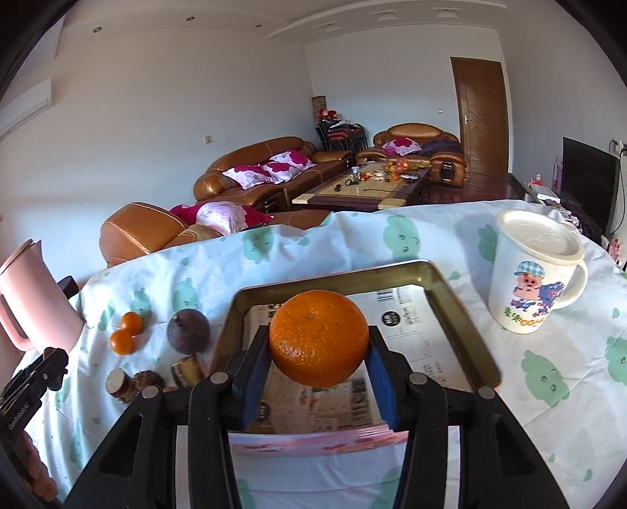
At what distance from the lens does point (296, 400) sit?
17.1 cm

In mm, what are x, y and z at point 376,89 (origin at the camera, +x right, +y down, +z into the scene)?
(1028, -3067, 3170)

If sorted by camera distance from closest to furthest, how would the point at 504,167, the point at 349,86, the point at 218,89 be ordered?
the point at 218,89
the point at 504,167
the point at 349,86

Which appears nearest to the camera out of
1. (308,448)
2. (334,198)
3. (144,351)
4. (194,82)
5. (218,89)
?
(308,448)

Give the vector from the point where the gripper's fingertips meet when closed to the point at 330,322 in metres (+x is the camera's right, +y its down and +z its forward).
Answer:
(0.005, -0.015, -0.032)

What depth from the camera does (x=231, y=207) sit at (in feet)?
4.377

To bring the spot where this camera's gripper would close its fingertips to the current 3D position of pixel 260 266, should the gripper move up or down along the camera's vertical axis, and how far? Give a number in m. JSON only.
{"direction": "up", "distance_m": 0.040}

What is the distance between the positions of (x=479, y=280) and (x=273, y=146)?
3229mm

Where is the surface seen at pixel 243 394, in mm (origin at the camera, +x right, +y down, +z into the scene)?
(-24, 42, 70)

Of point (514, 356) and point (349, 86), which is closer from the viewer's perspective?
point (514, 356)

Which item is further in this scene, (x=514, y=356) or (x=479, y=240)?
(x=479, y=240)

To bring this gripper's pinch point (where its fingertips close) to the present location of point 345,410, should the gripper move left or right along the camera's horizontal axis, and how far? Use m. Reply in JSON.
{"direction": "right", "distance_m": 0.020}

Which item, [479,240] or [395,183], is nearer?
[479,240]

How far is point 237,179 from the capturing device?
7.290ft

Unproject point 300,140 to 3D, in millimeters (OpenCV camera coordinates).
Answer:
(-239, -1964, 3293)

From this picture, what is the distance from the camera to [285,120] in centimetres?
326.1

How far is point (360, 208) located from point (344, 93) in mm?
3453

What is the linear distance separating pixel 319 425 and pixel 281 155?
10.099 ft

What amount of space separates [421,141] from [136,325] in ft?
12.639

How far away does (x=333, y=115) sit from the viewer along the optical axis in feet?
11.651

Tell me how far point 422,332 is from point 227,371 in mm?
180

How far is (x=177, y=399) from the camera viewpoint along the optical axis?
66mm

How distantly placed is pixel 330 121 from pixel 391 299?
411.1cm

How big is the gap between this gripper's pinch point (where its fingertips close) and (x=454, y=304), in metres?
0.123

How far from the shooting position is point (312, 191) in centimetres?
175.8

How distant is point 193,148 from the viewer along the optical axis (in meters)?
2.190

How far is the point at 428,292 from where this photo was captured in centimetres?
23.4
